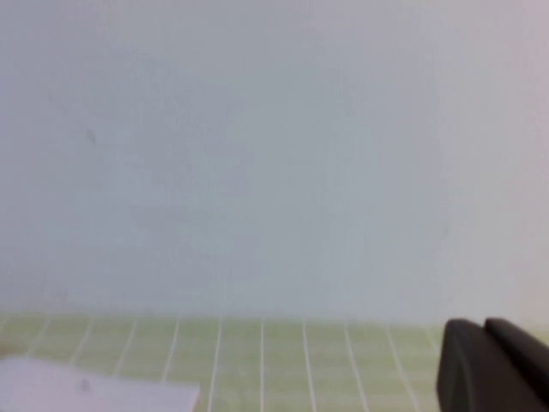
**Point 377,287: more than 0.4 m from the lens or not?
A: Yes
B: No**
A

**Point 310,273: more than 0.27 m from the lens or not?
A: No
B: Yes**
B

**Point 252,40: more than 0.8 m from the lens or not?
A: No
B: Yes**
A

**Point 268,181: more than 0.38 m from the lens or not?
A: No
B: Yes**
B

**Point 377,160: more than 1.4 m from the lens or not?
A: No
B: Yes**
A

